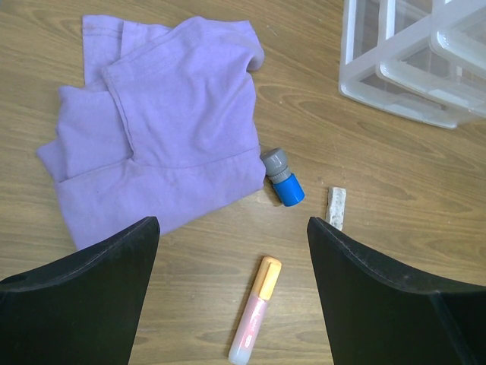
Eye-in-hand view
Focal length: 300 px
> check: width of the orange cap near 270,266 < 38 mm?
Yes.
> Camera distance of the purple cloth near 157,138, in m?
Approximately 0.275 m.
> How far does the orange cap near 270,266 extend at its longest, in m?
Approximately 0.045 m.
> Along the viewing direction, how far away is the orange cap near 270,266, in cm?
Approximately 32.9 cm.
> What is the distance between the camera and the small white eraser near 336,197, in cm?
Approximately 37.5 cm.
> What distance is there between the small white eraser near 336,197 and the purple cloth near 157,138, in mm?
Approximately 228 mm.
